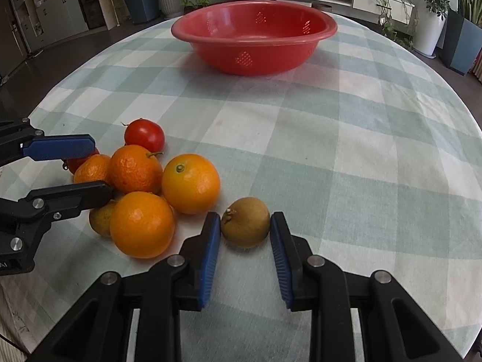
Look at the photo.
To drag the tomato at (144, 133) away from the small brown-green fruit at (246, 219), should I pull it rightward in the picture?
no

If I put my fingers on the left side of the tomato at (144, 133), from the camera's view, are they between the tomato at (144, 133) and the small brown-green fruit at (246, 219)?
no

Scanning the photo from top to bottom, which of the tomato at (144, 133) or the small brown-green fruit at (246, 219) would you reach last?
the small brown-green fruit

